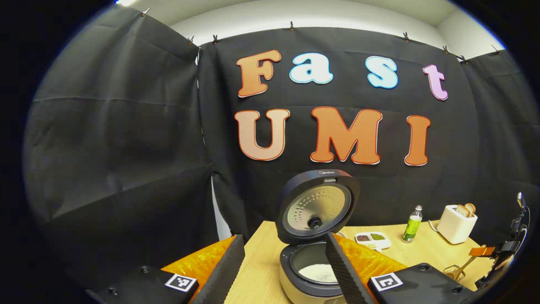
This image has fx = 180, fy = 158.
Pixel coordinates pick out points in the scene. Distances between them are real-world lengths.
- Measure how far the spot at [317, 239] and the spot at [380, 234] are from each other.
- 449 millimeters.
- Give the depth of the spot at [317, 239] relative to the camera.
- 422 millimeters.
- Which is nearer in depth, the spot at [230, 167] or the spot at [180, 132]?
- The spot at [180, 132].
